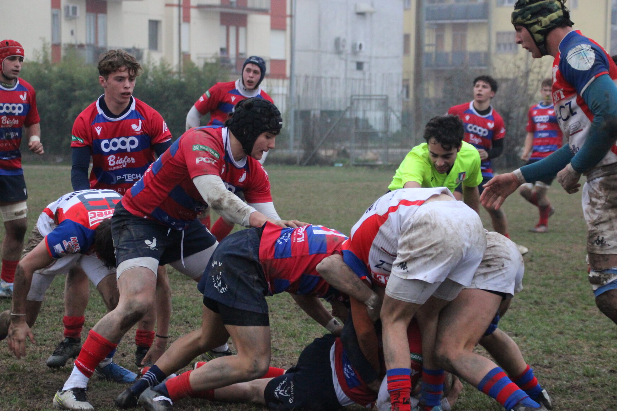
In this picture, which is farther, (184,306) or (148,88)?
(148,88)

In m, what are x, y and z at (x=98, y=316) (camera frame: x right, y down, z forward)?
(-1.65, 0.87, 11.00)

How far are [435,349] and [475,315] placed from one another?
258mm

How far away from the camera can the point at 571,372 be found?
8.67 m

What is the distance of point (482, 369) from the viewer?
6599 millimetres

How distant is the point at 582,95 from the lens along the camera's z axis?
691 cm

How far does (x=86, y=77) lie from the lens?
46896 mm

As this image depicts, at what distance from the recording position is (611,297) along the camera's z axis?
7277 mm

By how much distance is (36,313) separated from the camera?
8677 mm

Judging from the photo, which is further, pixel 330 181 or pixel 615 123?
pixel 330 181

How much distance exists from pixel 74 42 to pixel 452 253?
57.5 m

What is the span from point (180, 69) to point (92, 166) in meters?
42.2

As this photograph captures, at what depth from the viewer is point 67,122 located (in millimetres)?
45522

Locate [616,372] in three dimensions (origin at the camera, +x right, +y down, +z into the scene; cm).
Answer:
(190, 104, 865)

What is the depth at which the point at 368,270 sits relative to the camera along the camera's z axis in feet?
23.0

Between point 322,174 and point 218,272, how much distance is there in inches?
1276

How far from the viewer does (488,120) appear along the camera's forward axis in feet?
57.6

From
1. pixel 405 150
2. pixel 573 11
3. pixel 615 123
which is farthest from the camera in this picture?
pixel 573 11

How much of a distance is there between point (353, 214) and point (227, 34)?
164 feet

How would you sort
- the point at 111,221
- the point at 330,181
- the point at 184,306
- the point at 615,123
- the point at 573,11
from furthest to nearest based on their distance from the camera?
the point at 573,11 > the point at 330,181 > the point at 184,306 > the point at 111,221 > the point at 615,123

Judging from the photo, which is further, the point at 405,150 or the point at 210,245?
the point at 405,150

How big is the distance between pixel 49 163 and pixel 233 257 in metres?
37.9

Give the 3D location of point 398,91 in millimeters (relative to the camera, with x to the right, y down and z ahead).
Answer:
(3826, -4880, 59833)
